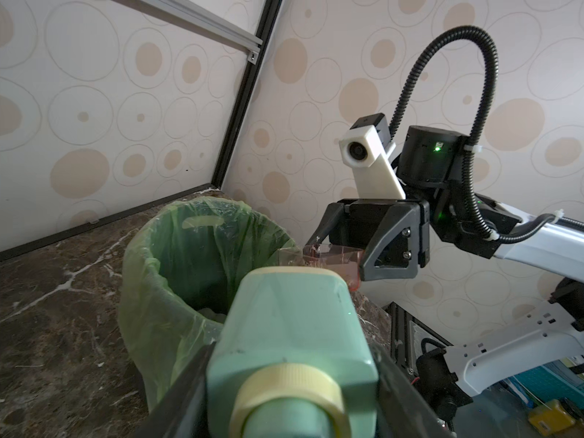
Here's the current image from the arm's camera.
Prompt: Is the surface at column 268, row 192 at less than 200 centimeters from the camera?
Response: Yes

Prompt: Is the surface at column 344, row 315 at less than 4.6 centimeters from the camera?
Response: No

Prompt: Is the surface at column 544, row 360 at less than 80 centimeters from the camera?
Response: Yes

Prompt: Is the surface at column 545, row 333 at less than 70 centimeters from the camera?
Response: Yes

Prompt: Is the surface at column 380, row 317 at less than 120 centimeters from the camera?
Response: Yes

Prompt: Is the surface at column 288, row 389 at less than 4 centimeters from the camera?
Response: No

